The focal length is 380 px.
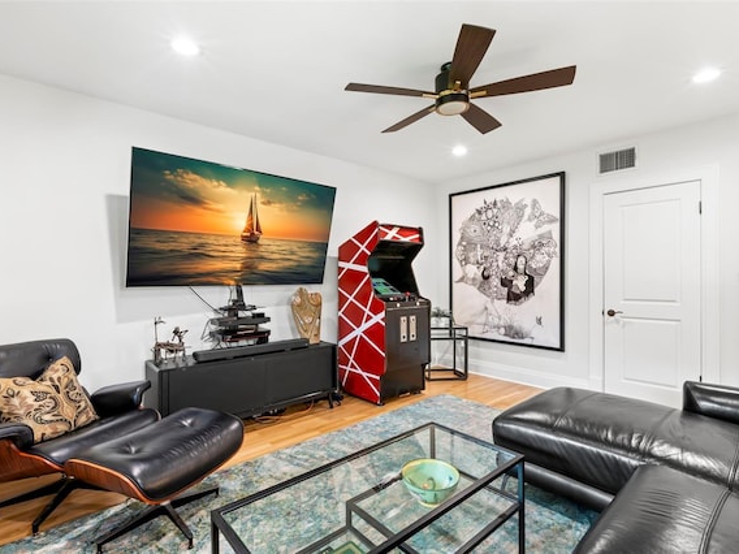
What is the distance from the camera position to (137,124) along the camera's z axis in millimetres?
3028

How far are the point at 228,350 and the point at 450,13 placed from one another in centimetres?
281

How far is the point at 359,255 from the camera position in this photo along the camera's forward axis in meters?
4.02

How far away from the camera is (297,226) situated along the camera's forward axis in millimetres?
3712

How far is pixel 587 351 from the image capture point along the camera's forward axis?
4060 mm

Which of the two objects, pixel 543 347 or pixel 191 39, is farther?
pixel 543 347

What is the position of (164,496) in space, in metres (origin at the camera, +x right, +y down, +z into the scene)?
(-0.92, 0.98, 1.69)

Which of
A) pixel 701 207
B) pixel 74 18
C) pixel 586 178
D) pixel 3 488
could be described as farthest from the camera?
pixel 586 178

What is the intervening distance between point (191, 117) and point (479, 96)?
7.78 ft

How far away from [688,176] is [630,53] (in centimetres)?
178

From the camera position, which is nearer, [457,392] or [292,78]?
[292,78]

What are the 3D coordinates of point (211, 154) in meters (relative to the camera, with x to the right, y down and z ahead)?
(-1.44, -1.12, 3.44)

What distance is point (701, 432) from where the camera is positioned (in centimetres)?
184

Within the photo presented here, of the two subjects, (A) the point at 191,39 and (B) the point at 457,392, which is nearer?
(A) the point at 191,39

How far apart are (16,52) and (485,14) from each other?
272 cm

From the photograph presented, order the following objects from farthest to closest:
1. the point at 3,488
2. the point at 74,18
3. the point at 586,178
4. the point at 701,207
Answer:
the point at 586,178 → the point at 701,207 → the point at 3,488 → the point at 74,18

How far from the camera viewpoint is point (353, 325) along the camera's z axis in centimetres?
410

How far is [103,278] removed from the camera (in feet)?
9.44

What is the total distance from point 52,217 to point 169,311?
1049 mm

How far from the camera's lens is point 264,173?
3.40 meters

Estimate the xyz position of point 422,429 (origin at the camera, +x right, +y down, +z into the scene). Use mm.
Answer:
(293, 853, 2114)

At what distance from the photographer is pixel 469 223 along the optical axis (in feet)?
16.6

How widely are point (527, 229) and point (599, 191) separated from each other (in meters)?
0.81
